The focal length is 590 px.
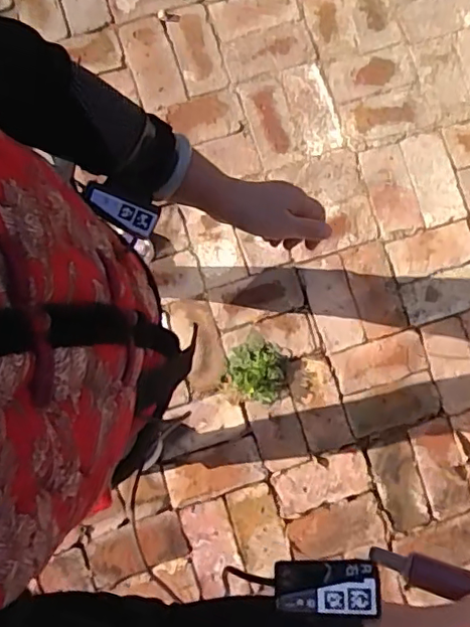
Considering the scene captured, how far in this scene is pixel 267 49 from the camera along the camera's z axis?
1562 mm

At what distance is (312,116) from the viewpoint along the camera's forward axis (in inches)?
62.21

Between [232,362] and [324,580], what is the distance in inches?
45.32

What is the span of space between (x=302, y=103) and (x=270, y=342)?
0.658 meters

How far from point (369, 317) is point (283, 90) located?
0.661m

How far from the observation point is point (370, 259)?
1.602 meters

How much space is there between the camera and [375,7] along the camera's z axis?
1606mm

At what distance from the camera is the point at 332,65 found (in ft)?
5.238

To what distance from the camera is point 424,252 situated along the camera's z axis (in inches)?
63.87

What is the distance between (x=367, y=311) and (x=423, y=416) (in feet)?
1.025

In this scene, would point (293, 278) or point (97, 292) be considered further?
point (293, 278)

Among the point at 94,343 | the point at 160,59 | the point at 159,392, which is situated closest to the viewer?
the point at 94,343

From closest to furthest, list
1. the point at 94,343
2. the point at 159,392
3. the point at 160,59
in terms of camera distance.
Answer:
the point at 94,343 < the point at 159,392 < the point at 160,59

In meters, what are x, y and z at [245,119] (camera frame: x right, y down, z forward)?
(0.028, -0.532, 1.580)

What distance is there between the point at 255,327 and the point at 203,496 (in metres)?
0.454

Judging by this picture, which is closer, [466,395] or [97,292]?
[97,292]

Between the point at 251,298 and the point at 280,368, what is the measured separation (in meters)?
0.200

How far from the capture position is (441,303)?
161.8cm

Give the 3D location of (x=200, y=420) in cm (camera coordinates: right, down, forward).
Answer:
(-8.9, 27.5, 155.0)

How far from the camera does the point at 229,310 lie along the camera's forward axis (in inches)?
61.70

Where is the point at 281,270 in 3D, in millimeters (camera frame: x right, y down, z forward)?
(124, -117, 1585)

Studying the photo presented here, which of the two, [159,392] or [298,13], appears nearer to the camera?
[159,392]

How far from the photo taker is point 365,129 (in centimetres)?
158.5
